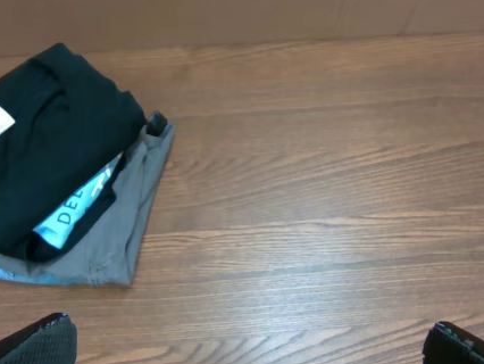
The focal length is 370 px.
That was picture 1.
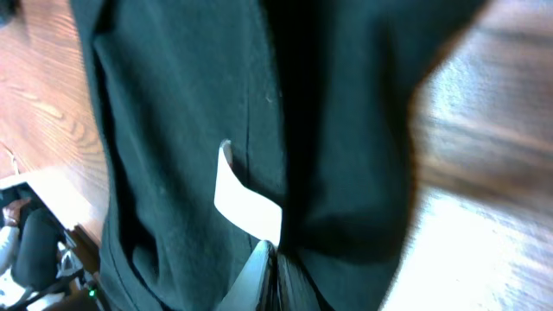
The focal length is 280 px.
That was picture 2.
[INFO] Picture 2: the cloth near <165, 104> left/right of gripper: left
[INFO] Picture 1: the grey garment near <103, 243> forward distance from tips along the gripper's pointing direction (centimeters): 32.5
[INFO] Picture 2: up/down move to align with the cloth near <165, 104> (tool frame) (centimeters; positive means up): +2.6
